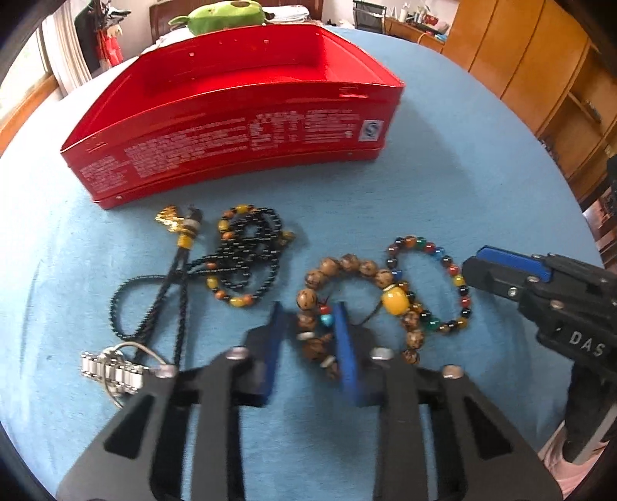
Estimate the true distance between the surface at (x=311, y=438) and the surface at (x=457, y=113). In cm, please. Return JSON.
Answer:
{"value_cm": 31.3}
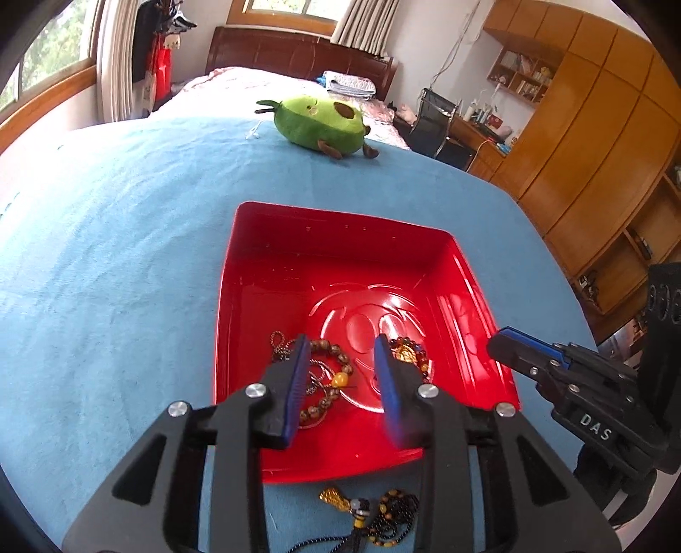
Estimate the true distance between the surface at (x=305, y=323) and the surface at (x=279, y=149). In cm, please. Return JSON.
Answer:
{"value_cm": 33.8}
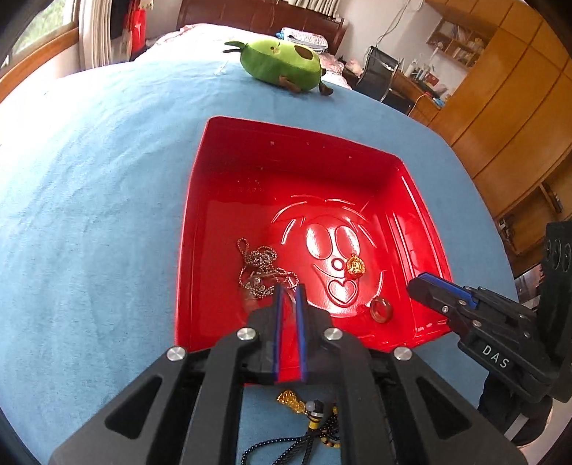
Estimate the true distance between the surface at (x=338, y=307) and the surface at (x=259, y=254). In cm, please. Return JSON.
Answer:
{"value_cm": 9.1}
